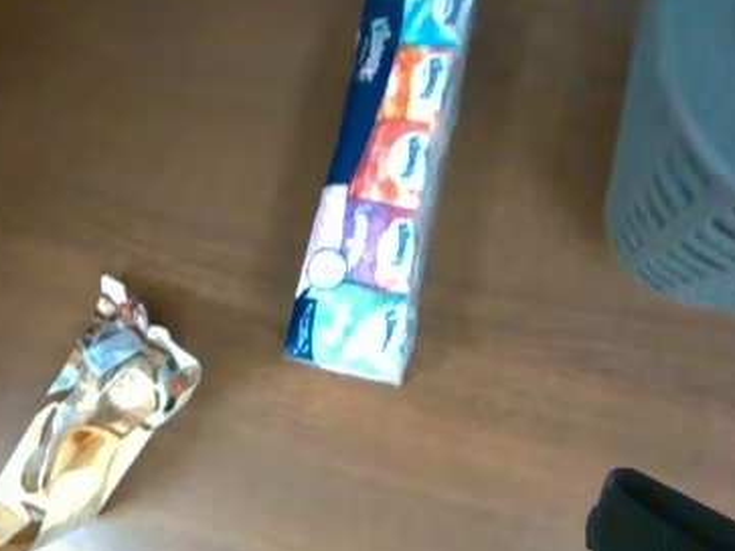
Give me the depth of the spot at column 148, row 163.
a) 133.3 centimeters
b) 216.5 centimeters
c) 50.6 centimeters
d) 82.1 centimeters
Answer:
c)
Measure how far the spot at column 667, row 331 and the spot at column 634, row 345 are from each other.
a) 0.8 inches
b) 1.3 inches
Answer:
a)
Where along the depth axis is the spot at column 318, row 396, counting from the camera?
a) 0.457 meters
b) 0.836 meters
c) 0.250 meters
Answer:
a)
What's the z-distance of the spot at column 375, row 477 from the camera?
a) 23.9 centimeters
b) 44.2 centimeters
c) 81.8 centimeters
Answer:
b)
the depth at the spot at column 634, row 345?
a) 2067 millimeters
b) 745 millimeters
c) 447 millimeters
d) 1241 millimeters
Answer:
c)
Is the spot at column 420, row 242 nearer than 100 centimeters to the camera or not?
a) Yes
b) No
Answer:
a)
